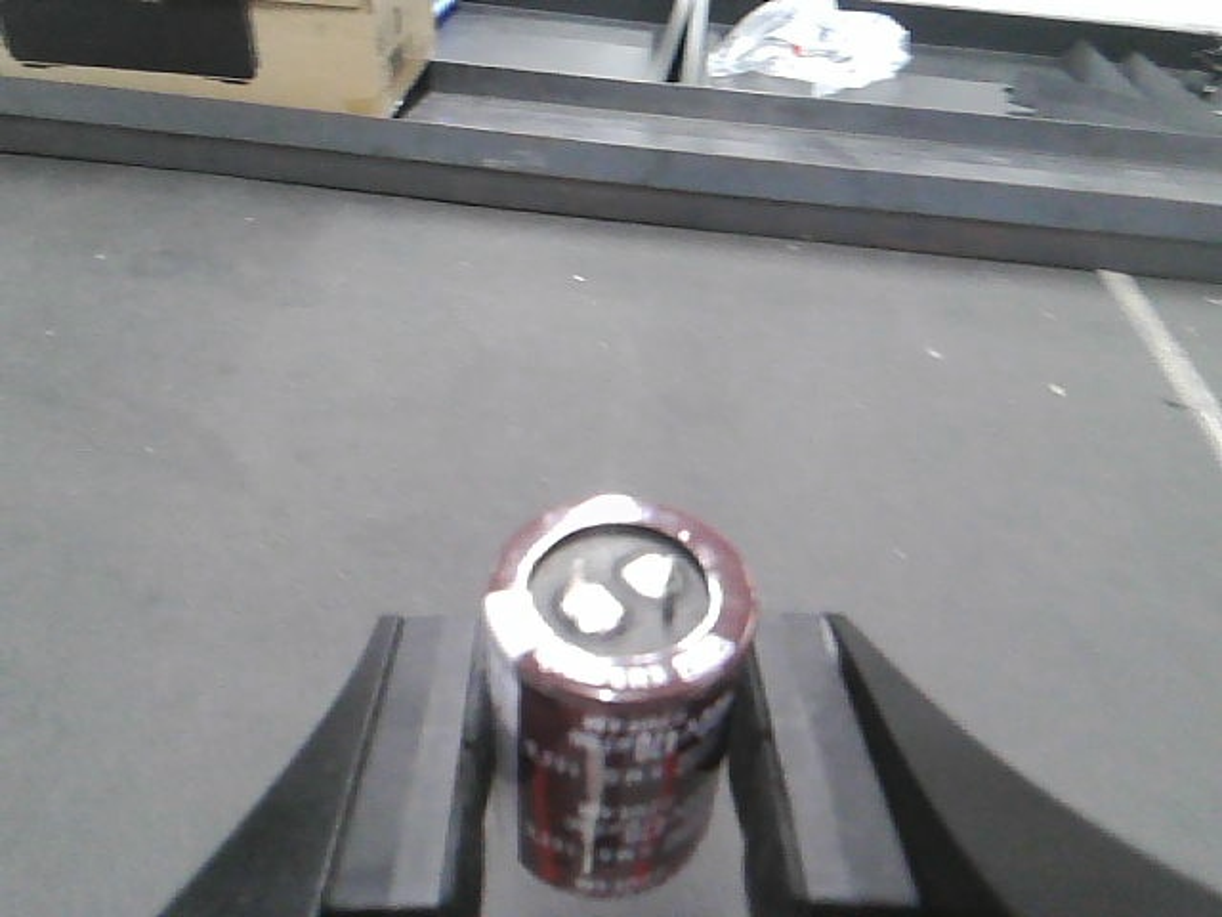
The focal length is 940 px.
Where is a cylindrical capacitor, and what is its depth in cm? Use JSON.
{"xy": [617, 602], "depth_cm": 10.8}
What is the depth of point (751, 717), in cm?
10.2
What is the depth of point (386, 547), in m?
0.572
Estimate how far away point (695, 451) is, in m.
0.668
